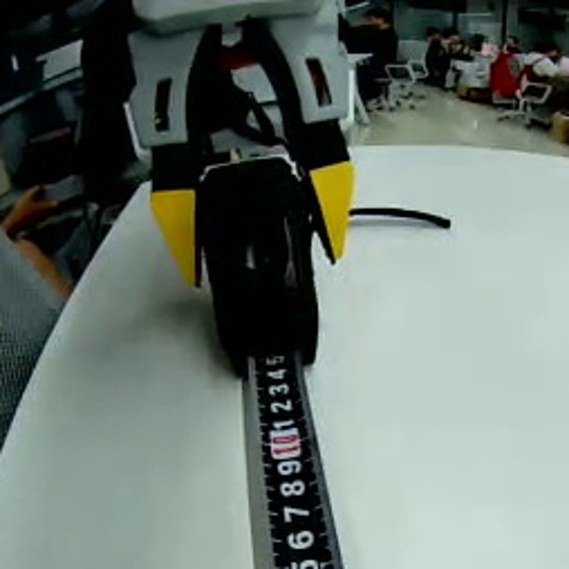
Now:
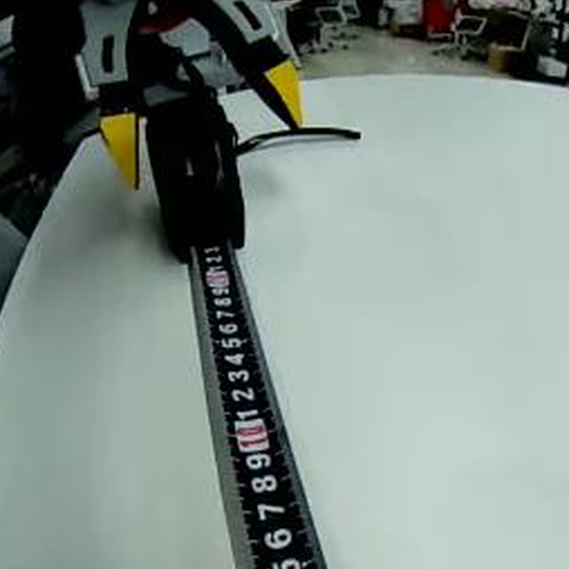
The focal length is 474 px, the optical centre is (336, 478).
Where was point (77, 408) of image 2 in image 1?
[97, 568]
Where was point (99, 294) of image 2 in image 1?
[135, 403]
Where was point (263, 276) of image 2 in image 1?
[337, 417]
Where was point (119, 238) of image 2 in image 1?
[166, 325]
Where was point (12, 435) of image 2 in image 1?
out of view
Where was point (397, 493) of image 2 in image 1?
out of view
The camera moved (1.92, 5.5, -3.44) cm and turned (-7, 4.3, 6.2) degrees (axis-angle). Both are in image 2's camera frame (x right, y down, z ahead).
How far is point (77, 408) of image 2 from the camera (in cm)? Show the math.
Match in image 1: (97, 568)
Lens distortion: too large to triangulate
Depth ≈ 18.8 cm
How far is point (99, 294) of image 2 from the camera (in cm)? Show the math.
Match in image 1: (135, 403)
Lens distortion: too large to triangulate
Depth ≈ 22.9 cm
